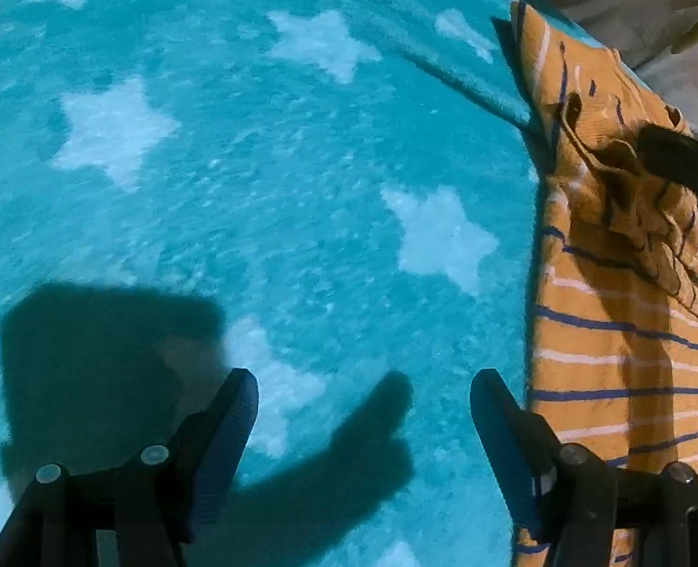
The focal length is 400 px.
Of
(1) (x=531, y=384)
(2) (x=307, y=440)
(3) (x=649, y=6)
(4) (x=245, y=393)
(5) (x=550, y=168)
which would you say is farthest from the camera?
(3) (x=649, y=6)

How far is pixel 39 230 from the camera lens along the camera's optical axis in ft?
0.38

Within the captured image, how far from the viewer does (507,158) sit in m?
0.20

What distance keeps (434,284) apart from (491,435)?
0.08m

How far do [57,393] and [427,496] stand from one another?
15.3 centimetres

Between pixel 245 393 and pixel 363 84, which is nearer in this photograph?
pixel 245 393

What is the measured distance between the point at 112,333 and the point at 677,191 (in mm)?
349

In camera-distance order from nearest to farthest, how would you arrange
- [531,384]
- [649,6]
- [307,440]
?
1. [307,440]
2. [531,384]
3. [649,6]

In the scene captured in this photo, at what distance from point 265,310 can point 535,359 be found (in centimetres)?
12.8

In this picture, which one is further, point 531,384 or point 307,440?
point 531,384

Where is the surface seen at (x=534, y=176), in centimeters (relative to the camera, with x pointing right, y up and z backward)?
(10.7, 6.2, -20.6)

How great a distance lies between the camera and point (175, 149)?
141 millimetres

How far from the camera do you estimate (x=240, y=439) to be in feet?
0.32

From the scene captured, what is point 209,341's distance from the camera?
5.30 inches

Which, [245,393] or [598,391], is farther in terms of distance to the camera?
[598,391]

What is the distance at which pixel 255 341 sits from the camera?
140 mm

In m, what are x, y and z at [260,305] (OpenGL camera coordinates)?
(-0.033, -0.008, -0.143)

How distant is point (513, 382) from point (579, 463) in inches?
4.37

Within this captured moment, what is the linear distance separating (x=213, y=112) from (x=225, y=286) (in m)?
0.07

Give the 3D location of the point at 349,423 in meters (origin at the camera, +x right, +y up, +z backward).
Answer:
(0.000, -0.054, -0.146)

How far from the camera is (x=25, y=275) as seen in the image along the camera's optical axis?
0.367ft

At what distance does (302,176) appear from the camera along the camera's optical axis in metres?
0.16

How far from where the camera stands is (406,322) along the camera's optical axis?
6.35 inches
